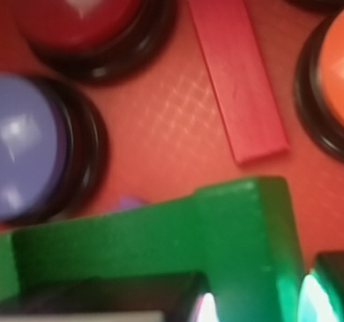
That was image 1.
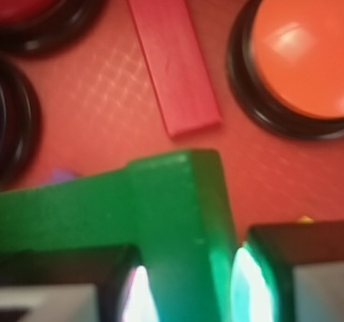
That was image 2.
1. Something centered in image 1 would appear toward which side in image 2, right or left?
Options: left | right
left
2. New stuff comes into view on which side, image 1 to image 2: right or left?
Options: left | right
right
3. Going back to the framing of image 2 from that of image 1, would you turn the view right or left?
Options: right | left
right
